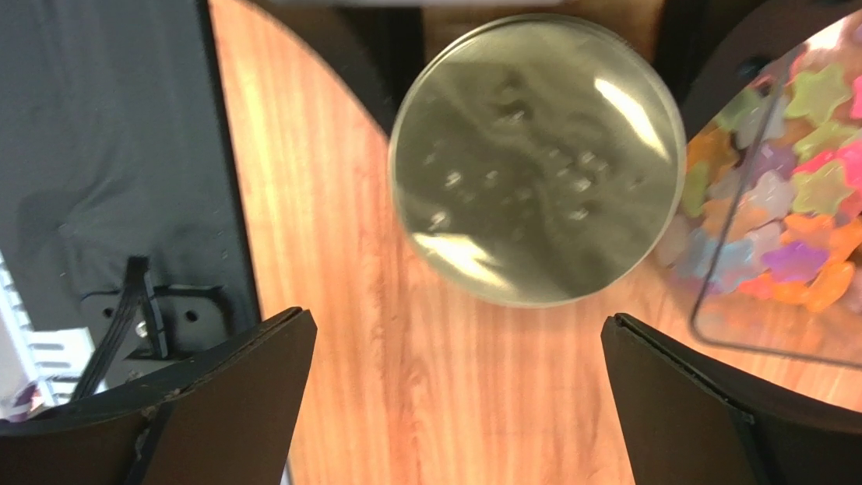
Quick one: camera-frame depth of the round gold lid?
about 137 millimeters
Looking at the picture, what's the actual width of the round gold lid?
about 80 millimeters
